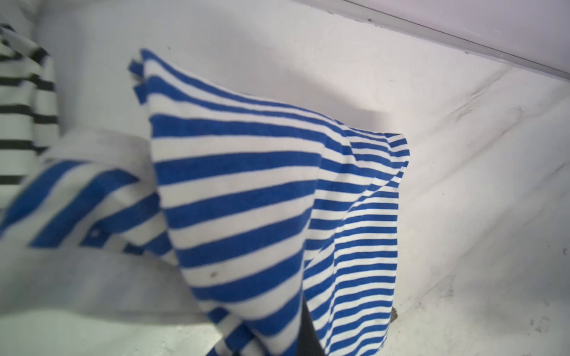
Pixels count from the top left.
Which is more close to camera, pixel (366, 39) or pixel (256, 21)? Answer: Looks like pixel (256, 21).
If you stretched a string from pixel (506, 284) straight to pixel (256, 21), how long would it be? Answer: Best guess: 402 millimeters.
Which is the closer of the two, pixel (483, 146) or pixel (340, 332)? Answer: That would be pixel (340, 332).
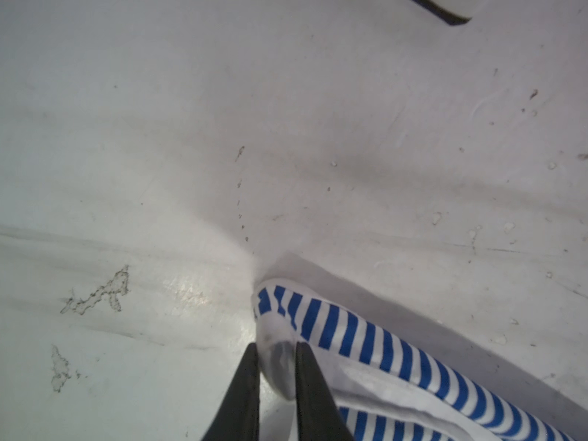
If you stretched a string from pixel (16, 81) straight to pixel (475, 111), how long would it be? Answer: Best guess: 211 millimeters.
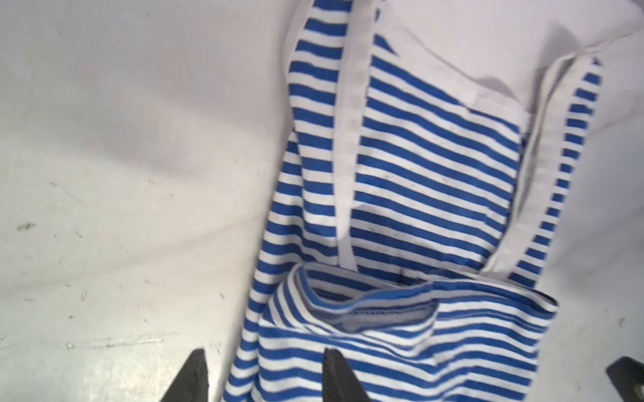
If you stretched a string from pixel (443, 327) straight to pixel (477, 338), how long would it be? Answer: Best guess: 33 millimeters.
